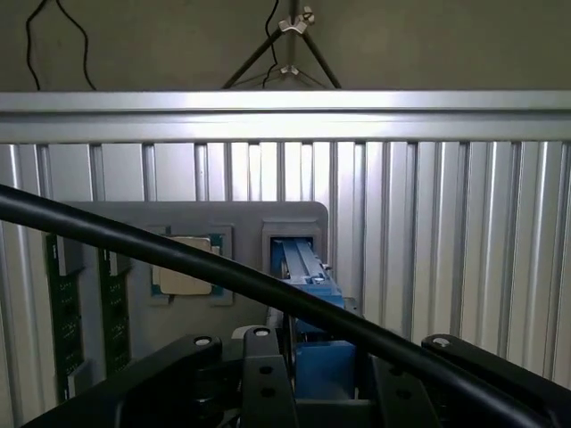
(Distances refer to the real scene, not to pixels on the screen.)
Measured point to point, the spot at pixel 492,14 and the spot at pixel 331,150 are 46.5 in apart.
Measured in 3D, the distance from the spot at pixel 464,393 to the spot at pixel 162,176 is 9.4 in.
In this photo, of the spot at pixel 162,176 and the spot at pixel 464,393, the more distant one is the spot at pixel 162,176.
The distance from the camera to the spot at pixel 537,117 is 10.5 in.
